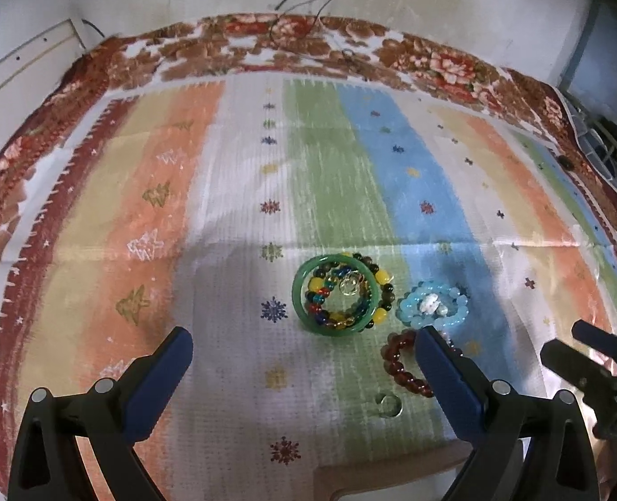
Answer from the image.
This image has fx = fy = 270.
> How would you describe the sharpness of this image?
Slightly soft and grainy
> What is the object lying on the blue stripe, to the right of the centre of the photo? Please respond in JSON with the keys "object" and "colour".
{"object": "beaded bracelet", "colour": "light blue"}
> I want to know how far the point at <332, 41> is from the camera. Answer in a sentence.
It's roughly 0.638 metres from the lens.
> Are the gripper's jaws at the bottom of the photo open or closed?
Open
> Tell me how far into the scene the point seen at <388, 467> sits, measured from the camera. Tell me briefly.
0.158 metres, roughly.
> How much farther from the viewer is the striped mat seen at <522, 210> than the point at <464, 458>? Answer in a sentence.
The striped mat seen at <522, 210> is farther by 0.202 metres.
